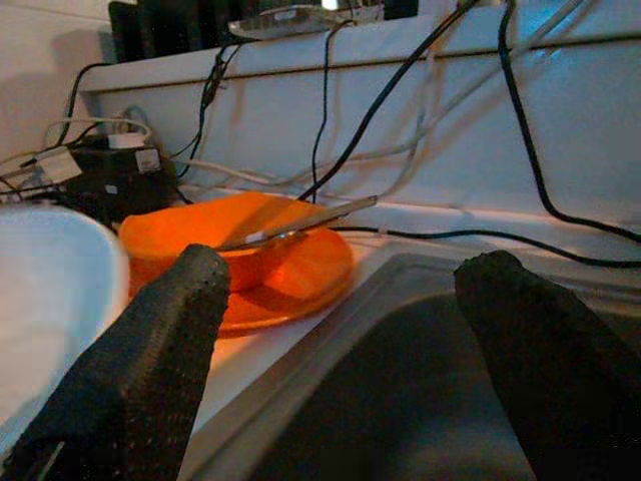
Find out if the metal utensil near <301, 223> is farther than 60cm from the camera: No.
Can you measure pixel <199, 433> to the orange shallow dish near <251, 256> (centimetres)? 14.6
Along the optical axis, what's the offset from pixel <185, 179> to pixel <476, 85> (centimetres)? -27.3
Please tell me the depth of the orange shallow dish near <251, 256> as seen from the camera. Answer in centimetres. 32.7
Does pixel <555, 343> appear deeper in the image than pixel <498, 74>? No.
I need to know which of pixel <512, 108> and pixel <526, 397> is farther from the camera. pixel <512, 108>
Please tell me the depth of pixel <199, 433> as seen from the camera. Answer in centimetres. 21.1
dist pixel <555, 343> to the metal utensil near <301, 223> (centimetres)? 26.2
